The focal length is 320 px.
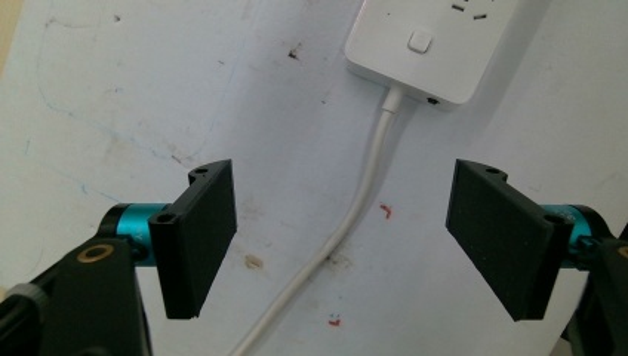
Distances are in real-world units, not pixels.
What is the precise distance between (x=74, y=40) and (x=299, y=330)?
310 millimetres

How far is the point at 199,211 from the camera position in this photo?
0.271 ft

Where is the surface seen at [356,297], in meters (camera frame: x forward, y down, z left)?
(0.243, 0.091, -0.033)

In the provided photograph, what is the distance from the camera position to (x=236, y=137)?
0.831 feet

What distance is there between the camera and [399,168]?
233mm

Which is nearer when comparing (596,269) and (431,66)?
(596,269)

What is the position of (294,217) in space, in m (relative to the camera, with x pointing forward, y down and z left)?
(0.248, 0.031, 0.014)

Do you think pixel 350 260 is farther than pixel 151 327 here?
No

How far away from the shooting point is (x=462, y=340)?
0.231 metres

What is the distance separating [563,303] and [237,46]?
30.1cm

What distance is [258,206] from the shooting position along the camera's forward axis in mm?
253

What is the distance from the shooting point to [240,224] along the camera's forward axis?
25.6 cm

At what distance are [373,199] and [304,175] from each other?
5.5cm

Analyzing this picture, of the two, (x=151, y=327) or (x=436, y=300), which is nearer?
(x=436, y=300)

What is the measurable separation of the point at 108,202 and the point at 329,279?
7.87 inches

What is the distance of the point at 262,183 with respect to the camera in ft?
0.824

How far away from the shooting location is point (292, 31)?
24.2 cm
